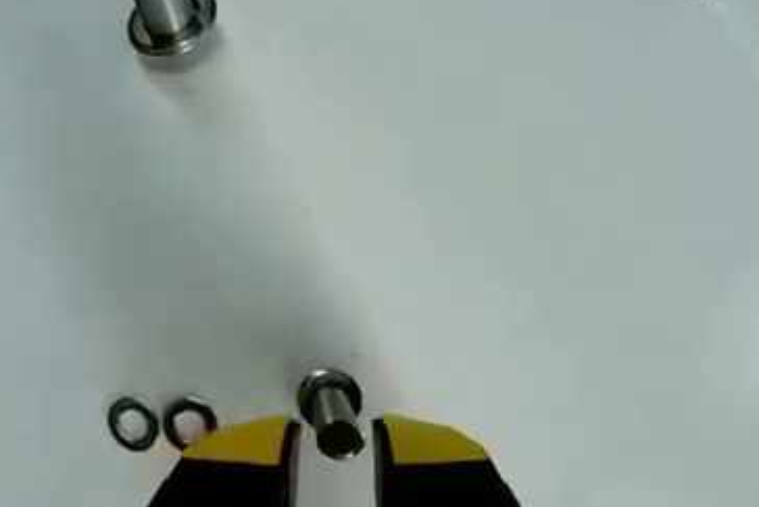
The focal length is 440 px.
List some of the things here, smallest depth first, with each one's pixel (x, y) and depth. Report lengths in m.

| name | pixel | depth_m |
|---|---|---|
| large silver bolt | [330, 401] | 0.123 |
| black metal ring | [192, 405] | 0.131 |

